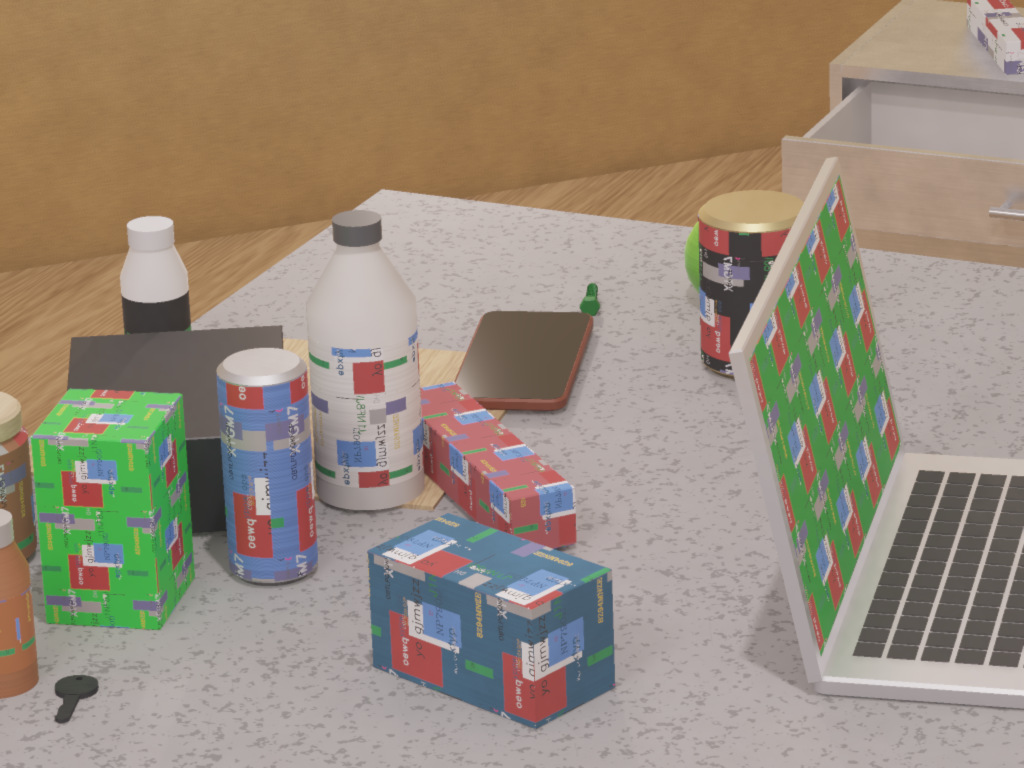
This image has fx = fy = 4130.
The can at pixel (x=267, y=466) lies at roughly 2.4 m from the camera.
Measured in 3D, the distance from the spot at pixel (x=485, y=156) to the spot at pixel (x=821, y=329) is 3.5 m.
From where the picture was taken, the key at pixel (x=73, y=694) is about 2.3 m away.
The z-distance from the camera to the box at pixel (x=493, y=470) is 2.5 m.
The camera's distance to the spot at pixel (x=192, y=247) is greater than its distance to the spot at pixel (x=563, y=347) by 3.0 m.
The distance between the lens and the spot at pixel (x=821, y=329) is 2.4 m.
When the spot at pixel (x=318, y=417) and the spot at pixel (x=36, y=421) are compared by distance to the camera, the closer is the spot at pixel (x=318, y=417).
